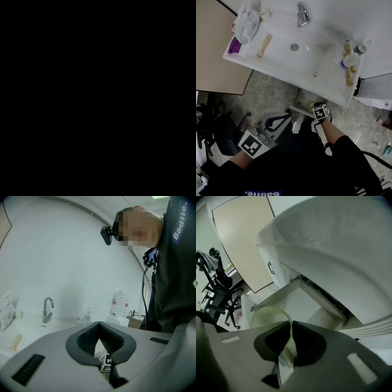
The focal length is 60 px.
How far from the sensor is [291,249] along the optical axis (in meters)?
0.139

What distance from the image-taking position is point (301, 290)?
29.4 cm

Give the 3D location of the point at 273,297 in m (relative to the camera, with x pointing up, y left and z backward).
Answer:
(-0.014, 0.088, -0.245)

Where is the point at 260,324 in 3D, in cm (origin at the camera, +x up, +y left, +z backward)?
(-7.4, 8.1, -12.0)

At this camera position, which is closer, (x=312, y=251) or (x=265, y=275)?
(x=312, y=251)

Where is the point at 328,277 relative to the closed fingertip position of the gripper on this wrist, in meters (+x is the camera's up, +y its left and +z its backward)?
(0.085, -0.078, 0.003)

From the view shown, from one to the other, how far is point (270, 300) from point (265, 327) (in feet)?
0.587

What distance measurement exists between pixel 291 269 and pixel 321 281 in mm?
158

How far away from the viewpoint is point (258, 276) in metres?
0.932

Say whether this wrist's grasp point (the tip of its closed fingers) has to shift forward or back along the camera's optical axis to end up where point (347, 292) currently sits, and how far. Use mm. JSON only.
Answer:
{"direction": "back", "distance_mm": 22}

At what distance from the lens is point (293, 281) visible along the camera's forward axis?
27.0 centimetres

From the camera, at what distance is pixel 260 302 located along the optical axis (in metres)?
0.228

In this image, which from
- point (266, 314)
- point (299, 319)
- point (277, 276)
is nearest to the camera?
point (266, 314)

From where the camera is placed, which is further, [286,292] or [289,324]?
[286,292]

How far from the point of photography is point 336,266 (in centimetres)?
7.7

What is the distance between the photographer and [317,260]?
10.2 cm

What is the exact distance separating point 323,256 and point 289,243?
0.350 feet

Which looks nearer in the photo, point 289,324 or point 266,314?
point 289,324

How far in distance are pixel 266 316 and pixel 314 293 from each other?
0.187 metres

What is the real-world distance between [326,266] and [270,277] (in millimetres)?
1177

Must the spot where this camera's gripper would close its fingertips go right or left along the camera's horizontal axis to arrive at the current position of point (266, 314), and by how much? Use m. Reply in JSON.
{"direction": "left", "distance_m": 0.056}

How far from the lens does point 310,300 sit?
10.18 inches

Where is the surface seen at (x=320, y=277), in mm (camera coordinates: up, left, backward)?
(37, -61, -124)

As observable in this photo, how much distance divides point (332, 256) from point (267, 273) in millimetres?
1120

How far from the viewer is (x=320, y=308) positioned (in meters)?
0.232

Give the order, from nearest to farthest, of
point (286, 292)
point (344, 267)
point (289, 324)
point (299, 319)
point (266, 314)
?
point (344, 267)
point (289, 324)
point (266, 314)
point (299, 319)
point (286, 292)

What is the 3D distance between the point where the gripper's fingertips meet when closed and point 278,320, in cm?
4.1
